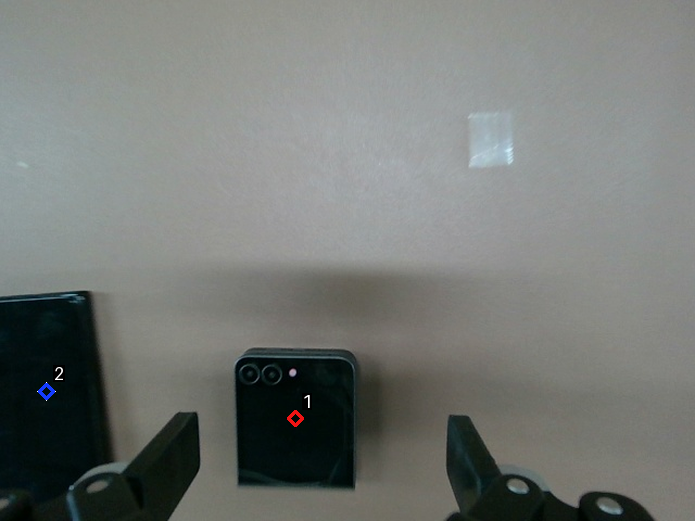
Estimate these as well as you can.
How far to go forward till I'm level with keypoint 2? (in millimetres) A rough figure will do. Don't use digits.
ninety-five millimetres
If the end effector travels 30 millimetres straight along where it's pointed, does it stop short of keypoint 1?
yep
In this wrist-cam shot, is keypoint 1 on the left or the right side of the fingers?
left
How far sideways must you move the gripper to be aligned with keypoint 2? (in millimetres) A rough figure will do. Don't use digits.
left: one hundred eighty-one millimetres
